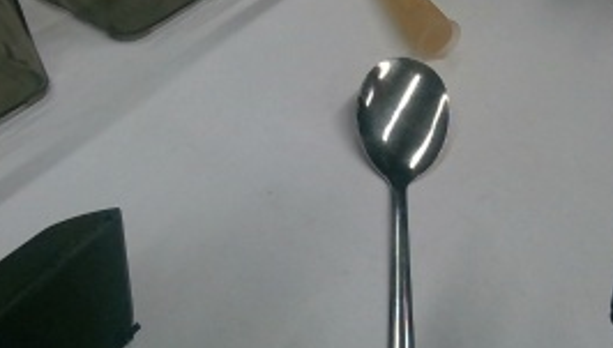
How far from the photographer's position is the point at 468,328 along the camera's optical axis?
0.15 m

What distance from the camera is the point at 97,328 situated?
0.07 meters

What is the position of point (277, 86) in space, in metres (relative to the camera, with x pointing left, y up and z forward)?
(0.012, 0.037, 0.214)

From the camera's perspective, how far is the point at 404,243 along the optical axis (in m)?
0.17

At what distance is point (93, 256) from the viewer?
73 mm

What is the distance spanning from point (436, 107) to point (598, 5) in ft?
0.52

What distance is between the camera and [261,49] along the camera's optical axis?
0.23m

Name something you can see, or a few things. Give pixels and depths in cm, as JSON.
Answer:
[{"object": "metal spoon", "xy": [399, 146], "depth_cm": 18.6}]

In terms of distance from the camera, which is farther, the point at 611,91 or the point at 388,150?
the point at 611,91

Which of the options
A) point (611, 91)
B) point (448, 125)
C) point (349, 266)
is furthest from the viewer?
point (611, 91)

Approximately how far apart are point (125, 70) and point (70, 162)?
0.174 ft

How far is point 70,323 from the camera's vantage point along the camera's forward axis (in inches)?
2.65

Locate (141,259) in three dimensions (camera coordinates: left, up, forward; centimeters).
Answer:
(5.1, -2.7, 15.7)

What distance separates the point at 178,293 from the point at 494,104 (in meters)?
0.15

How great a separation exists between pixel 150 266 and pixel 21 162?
66 millimetres

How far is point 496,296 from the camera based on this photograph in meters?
0.16

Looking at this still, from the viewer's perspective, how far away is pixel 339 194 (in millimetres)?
179

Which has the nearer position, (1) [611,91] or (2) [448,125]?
(2) [448,125]
